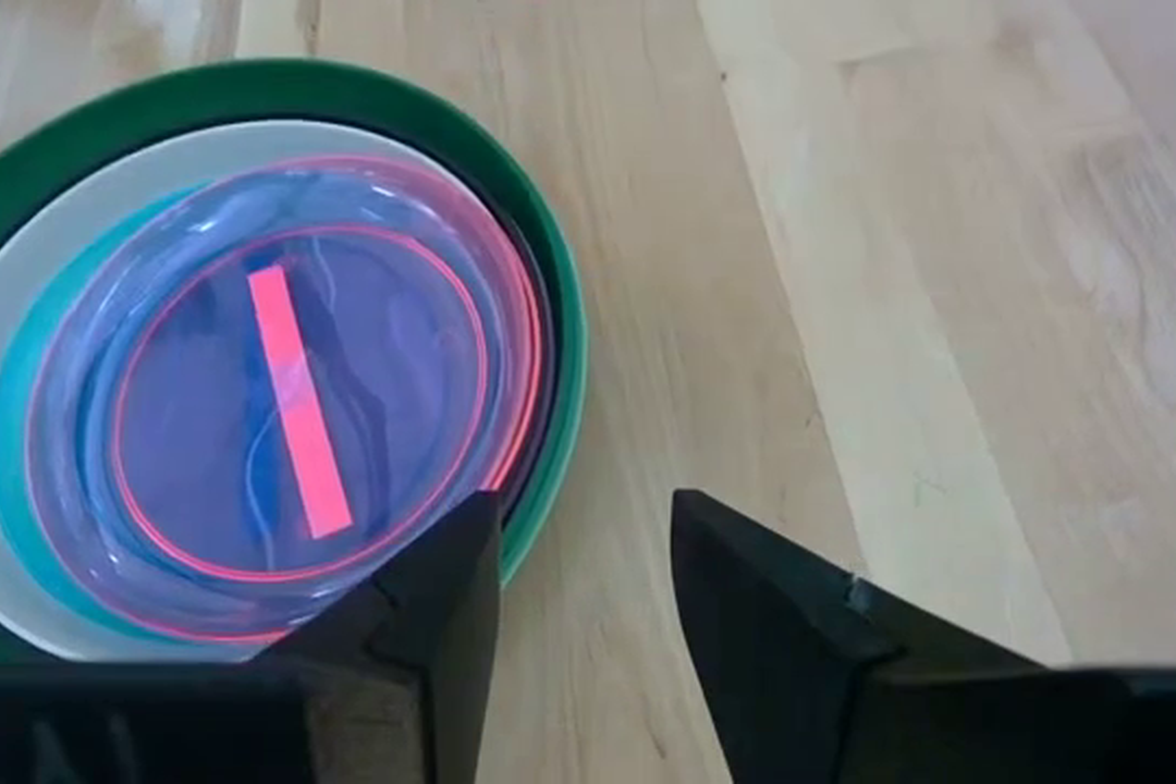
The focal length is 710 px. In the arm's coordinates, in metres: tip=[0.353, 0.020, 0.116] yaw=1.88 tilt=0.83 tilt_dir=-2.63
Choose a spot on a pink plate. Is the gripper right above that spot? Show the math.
Pink plate: pixel (299, 410)
Going straight down, the gripper lands at: (629, 623)
Offset right in the image ≈ -0.098 m
Offset up in the image ≈ 0.063 m
Image right, in the arm's axes = (cos(yaw), sin(yaw)) = (cos(1.88), sin(1.88)) = (-0.304, 0.953)
Image up, in the arm's axes = (-sin(yaw), cos(yaw)) = (-0.953, -0.304)
Move = offset right * image right + offset up * image up = -0.098 * (-0.304, 0.953) + 0.063 * (-0.953, -0.304) = (-0.030, -0.113) m
New position = tip + move = (0.353, 0.020) + (-0.030, -0.113) = (0.323, -0.093) m
Length of the move = sqrt((-0.030)^2 + (-0.113)^2) = 0.117 m
Lined up (within 0.02 m)? 0.117 >= 0.02, so no
